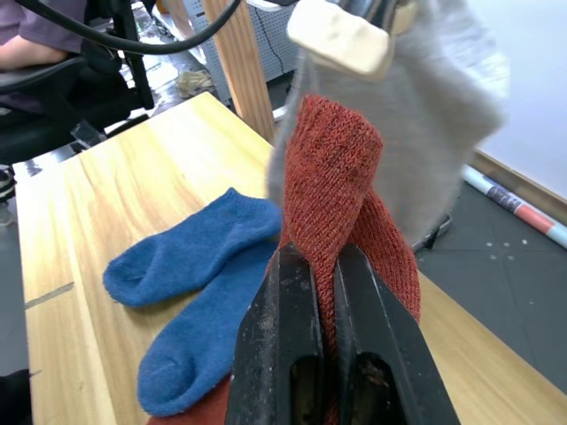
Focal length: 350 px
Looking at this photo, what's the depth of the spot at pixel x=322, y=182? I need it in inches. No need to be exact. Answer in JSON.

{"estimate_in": 3}

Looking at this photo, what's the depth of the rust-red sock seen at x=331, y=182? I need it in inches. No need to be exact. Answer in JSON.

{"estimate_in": 3}

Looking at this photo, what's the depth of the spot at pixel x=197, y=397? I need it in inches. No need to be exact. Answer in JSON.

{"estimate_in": 8}

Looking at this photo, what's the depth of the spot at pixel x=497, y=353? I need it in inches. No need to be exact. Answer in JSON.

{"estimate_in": 9}

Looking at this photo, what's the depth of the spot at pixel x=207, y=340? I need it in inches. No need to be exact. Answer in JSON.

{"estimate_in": 9}

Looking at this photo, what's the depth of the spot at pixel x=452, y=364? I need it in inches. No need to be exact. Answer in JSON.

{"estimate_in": 9}

